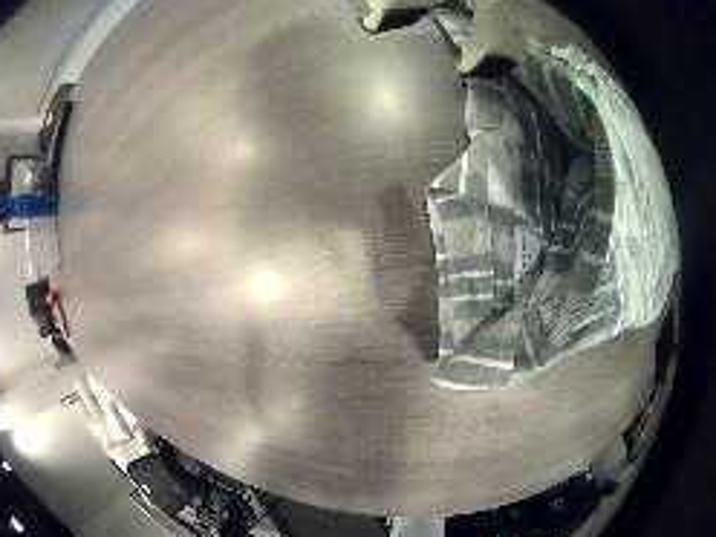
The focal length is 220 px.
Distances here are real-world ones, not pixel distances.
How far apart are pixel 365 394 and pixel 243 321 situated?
0.110m

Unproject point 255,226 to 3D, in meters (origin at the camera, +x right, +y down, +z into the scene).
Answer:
(-0.070, -0.031, 0.139)

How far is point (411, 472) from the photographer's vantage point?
0.152 meters

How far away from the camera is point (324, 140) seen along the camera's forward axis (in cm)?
12.6

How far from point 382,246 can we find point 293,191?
0.067m

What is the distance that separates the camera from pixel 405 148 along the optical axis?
122 mm

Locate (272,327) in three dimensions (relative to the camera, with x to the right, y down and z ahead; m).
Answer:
(-0.062, 0.044, 0.148)

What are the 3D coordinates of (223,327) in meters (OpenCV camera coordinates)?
(-0.112, 0.050, 0.155)

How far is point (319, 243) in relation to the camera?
136 mm

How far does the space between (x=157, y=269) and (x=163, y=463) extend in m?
1.378

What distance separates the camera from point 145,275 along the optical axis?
163 mm

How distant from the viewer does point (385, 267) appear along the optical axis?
13.3 centimetres

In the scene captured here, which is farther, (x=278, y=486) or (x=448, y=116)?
(x=278, y=486)

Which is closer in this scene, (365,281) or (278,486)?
(365,281)

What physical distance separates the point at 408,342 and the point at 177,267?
0.204m

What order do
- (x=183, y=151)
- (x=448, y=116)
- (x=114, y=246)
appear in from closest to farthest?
(x=448, y=116)
(x=183, y=151)
(x=114, y=246)

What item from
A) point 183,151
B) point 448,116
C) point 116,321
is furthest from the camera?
point 116,321

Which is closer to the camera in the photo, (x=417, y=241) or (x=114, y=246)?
(x=417, y=241)

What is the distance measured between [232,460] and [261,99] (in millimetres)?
404

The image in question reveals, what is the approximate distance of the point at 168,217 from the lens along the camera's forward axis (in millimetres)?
148

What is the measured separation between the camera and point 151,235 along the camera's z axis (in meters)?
0.154

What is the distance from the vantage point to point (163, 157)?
141mm

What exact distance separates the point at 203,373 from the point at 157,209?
180mm
